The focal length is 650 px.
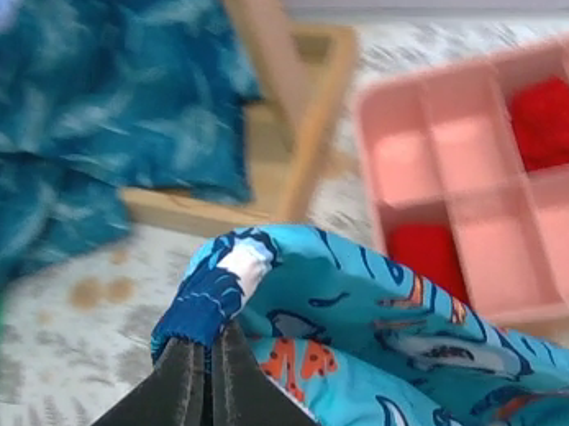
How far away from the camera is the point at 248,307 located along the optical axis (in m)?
0.170

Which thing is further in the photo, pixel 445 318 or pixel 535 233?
pixel 535 233

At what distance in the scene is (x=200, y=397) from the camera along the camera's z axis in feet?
0.322

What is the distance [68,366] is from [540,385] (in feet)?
1.741

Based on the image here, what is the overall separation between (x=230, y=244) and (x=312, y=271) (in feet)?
0.084

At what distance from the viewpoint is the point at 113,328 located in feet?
2.096

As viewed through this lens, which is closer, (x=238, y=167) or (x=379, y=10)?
(x=238, y=167)

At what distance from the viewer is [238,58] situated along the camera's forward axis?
2.263ft

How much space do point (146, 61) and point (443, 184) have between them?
323 mm

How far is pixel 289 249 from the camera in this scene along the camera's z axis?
16.0 cm

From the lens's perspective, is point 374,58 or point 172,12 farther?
point 374,58

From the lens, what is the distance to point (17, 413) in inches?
24.38

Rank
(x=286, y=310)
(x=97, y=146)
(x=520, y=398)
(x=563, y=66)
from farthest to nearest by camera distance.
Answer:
(x=97, y=146) > (x=563, y=66) > (x=520, y=398) > (x=286, y=310)

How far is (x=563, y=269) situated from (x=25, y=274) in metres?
0.535

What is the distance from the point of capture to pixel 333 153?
2.206 feet

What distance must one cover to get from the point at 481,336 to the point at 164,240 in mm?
517

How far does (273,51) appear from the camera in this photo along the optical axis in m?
0.527

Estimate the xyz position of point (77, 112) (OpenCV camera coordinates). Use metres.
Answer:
(-0.206, -0.101, 0.631)

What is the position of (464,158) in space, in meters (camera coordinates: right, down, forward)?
(0.160, -0.048, 0.601)

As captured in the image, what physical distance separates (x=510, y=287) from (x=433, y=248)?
0.068 meters

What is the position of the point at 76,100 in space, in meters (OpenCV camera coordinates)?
(-0.206, -0.111, 0.626)

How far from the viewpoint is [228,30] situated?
0.683m

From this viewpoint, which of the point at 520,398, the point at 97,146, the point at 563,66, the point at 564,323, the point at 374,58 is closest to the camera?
the point at 520,398
